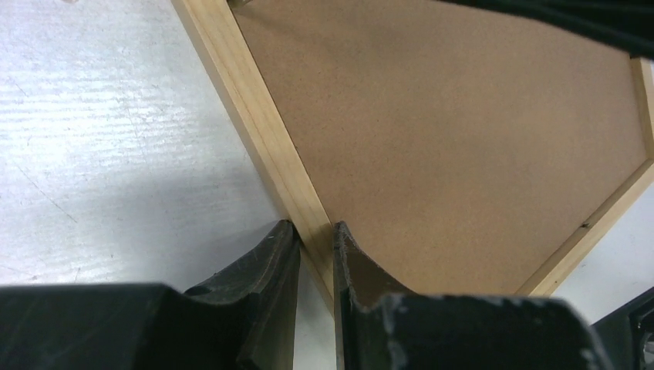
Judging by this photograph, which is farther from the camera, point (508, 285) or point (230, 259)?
point (508, 285)

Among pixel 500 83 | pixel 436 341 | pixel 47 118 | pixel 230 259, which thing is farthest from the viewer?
pixel 500 83

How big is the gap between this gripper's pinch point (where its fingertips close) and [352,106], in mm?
62

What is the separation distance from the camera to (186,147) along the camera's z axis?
135 mm

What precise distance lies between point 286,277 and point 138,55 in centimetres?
10.2

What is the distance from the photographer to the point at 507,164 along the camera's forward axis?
0.711 ft

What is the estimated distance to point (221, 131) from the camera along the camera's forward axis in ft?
0.46

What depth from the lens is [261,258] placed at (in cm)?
9.7

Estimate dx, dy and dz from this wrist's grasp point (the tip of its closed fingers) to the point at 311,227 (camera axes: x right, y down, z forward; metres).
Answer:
(-0.001, 0.000, 0.002)

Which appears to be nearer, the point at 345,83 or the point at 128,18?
the point at 128,18

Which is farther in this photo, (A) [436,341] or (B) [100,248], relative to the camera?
(B) [100,248]

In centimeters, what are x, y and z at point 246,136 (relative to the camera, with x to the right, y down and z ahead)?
(-3.3, -2.2, 14.0)

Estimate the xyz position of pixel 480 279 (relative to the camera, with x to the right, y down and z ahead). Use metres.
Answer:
(0.099, 0.057, 0.211)

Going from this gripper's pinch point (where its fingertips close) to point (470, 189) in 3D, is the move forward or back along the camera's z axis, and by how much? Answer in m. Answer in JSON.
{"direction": "forward", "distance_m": 0.053}

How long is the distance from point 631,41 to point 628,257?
359 millimetres

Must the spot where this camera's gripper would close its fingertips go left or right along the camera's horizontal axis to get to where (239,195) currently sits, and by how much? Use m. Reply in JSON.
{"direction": "left", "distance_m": 0.032}

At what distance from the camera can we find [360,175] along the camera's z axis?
0.552 feet

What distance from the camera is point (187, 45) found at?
0.438 ft

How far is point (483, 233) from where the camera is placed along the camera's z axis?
21.0cm

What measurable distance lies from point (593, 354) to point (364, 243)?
142 mm

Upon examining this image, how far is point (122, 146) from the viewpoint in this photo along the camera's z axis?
12.5 cm

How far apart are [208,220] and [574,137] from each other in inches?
10.40

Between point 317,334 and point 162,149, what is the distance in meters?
0.11

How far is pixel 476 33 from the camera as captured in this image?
0.19m

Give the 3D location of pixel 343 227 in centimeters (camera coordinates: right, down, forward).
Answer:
(0.7, 1.5, 13.2)

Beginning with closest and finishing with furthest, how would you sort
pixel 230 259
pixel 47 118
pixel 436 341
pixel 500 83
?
pixel 436 341, pixel 47 118, pixel 230 259, pixel 500 83

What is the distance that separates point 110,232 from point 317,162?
0.291 feet
